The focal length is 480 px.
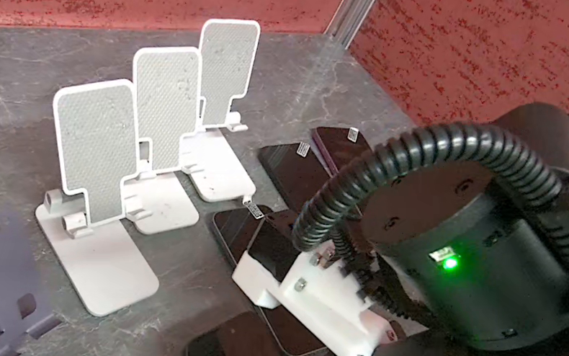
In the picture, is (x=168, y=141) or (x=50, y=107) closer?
(x=168, y=141)

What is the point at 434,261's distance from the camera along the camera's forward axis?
18.7 cm

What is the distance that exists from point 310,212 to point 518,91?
64.6 cm

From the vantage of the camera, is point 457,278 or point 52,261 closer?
point 457,278

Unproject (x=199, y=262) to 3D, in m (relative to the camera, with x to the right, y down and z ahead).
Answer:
(-0.076, 0.070, 0.424)

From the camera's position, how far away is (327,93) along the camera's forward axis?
2.435ft

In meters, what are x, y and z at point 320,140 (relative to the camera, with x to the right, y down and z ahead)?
(0.035, -0.039, 0.632)

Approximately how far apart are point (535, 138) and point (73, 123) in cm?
25.3

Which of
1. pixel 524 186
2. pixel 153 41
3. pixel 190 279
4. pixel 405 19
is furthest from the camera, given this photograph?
pixel 405 19

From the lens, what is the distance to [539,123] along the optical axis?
0.634 ft

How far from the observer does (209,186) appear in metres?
0.488

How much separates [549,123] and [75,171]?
0.261 m

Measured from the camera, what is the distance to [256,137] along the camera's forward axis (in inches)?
23.42

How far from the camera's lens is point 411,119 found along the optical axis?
31.02 inches

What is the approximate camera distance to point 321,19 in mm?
899

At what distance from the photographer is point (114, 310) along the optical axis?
34.4cm

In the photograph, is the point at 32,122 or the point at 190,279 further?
the point at 32,122

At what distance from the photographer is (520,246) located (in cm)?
18.3

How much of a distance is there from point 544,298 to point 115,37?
0.558m

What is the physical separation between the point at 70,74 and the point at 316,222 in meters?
0.441

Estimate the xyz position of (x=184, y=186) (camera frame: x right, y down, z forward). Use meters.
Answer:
(-0.102, 0.008, 0.482)

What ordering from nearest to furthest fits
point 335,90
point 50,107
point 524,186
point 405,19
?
point 524,186 < point 50,107 < point 335,90 < point 405,19

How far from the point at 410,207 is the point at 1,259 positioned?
0.225 metres
